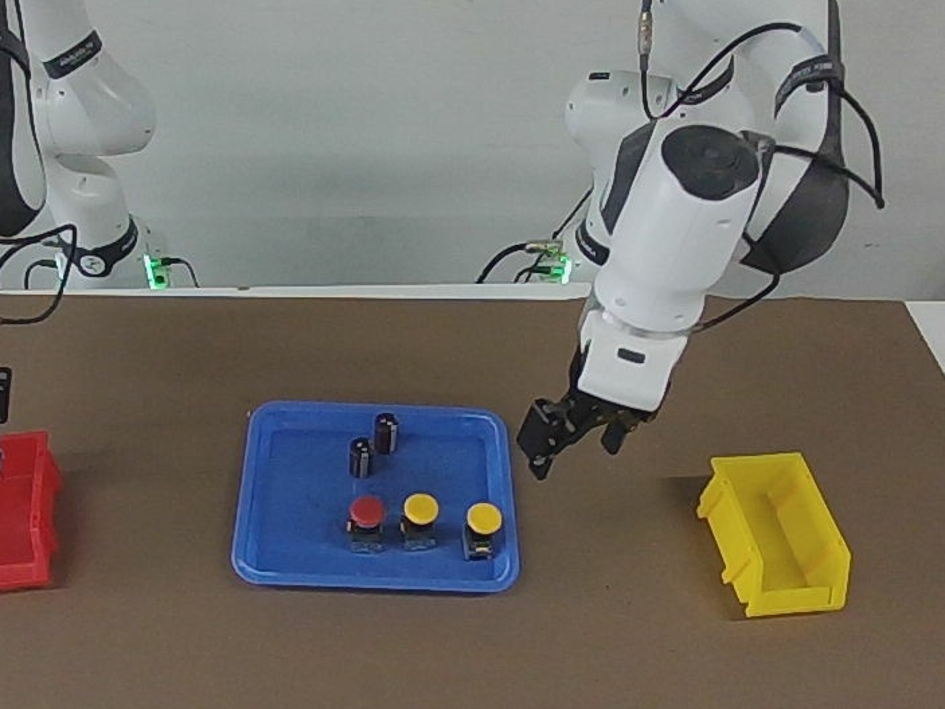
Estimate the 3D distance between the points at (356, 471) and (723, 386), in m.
0.530
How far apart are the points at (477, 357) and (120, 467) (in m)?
0.514
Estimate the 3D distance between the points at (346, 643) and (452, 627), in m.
0.123
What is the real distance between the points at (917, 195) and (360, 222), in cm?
129.1
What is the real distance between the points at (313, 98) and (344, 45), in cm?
12.9
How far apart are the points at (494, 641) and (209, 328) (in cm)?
60.5
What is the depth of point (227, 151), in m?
1.748
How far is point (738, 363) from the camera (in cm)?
117.0
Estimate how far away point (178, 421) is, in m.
1.100
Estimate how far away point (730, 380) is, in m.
1.150
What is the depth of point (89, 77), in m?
1.057
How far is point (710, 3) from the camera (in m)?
0.714
